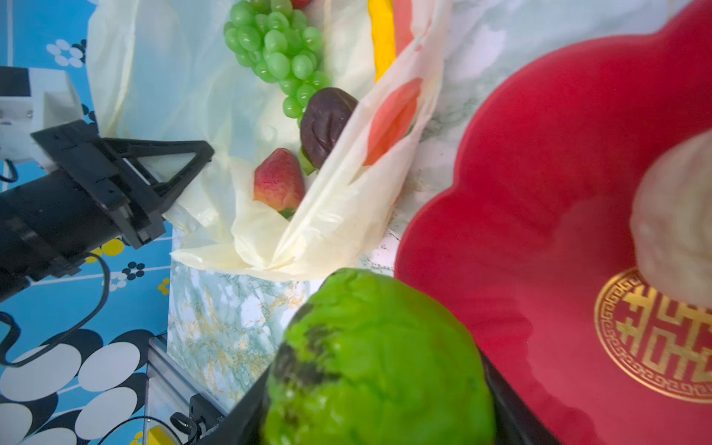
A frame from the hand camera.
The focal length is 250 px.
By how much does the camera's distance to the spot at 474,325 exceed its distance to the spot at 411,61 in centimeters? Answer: approximately 2.3cm
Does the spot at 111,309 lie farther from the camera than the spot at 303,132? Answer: yes
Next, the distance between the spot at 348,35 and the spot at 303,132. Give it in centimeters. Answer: approximately 11.1cm
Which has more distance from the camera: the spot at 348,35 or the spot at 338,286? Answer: the spot at 348,35
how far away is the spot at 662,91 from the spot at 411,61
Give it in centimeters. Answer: approximately 10.5cm
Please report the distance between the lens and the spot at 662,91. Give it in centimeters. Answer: approximately 10.0cm
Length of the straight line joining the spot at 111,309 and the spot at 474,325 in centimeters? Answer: approximately 63.2cm
